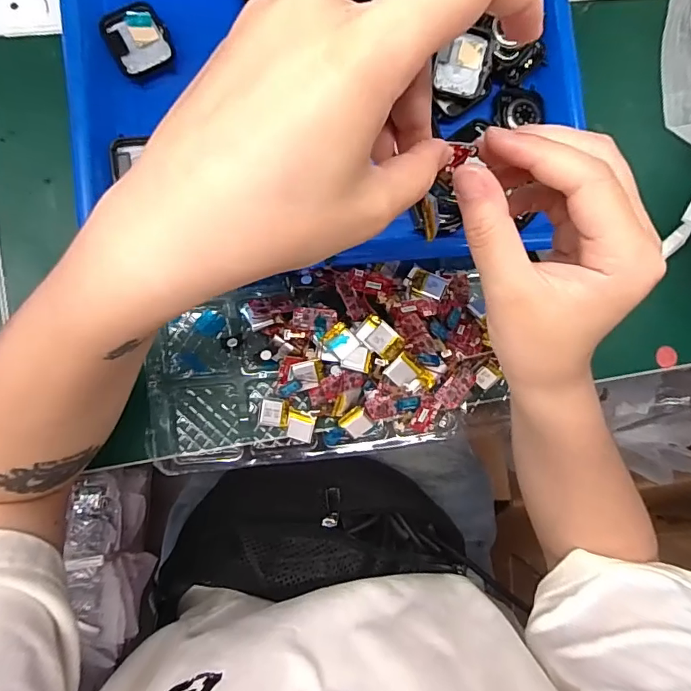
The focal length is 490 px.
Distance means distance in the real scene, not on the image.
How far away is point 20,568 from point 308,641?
0.157 m

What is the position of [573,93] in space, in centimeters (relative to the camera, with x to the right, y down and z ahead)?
(15.5, -17.1, 33.3)

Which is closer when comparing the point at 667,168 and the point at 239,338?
the point at 239,338

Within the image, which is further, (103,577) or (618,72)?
(103,577)

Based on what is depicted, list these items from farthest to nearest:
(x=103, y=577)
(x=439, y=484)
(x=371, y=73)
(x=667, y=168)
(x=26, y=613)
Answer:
1. (x=103, y=577)
2. (x=439, y=484)
3. (x=667, y=168)
4. (x=26, y=613)
5. (x=371, y=73)

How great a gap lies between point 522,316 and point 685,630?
21.0 cm

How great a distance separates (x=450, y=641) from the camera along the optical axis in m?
0.291

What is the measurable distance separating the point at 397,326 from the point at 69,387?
196 millimetres

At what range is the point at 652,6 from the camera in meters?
0.385

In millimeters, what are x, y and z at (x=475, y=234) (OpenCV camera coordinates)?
(53, -45, 199)

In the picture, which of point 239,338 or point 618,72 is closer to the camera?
point 239,338

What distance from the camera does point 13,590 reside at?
8.55 inches

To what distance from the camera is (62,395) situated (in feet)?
0.627

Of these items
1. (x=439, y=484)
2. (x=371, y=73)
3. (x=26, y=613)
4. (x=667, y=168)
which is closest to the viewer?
(x=371, y=73)

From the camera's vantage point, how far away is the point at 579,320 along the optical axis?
8.07 inches

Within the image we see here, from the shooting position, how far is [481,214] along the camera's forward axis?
0.640ft

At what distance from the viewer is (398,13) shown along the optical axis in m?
0.125

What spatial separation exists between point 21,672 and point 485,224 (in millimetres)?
270

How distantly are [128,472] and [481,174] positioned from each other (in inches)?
34.01

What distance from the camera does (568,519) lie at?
31.4 cm

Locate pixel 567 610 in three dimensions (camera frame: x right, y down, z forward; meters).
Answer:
(0.134, 0.160, 0.296)

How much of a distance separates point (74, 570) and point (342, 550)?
616 millimetres

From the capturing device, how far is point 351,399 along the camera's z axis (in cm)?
33.1
